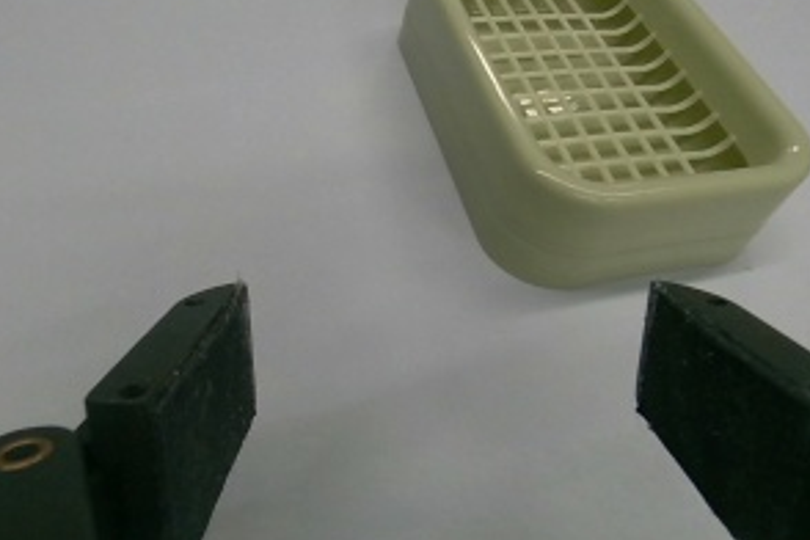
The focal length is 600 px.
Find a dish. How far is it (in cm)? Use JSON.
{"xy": [601, 108], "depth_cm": 18.2}
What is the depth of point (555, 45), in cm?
19.5
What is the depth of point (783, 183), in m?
0.148
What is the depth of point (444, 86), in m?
0.176
